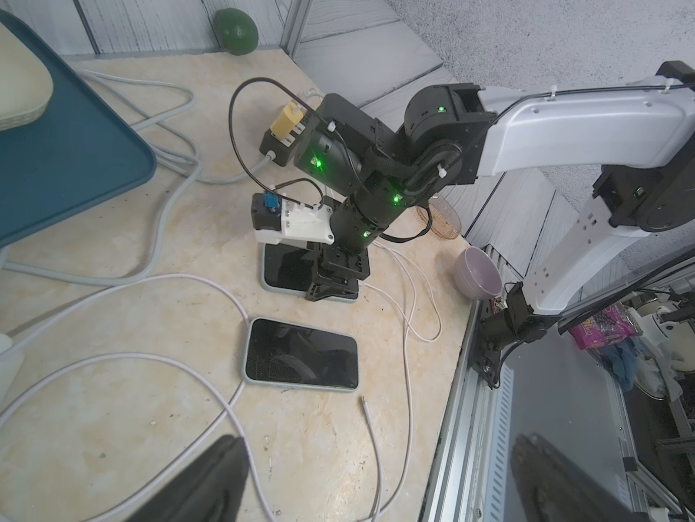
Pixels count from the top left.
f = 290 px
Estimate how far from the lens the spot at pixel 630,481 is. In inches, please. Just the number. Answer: 23
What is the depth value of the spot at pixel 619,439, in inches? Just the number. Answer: 25
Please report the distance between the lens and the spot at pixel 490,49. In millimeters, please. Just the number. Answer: 617
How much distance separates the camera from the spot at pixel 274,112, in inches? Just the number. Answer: 23
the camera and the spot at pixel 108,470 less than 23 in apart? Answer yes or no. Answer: yes
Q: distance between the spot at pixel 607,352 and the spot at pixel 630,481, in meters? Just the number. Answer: 0.32
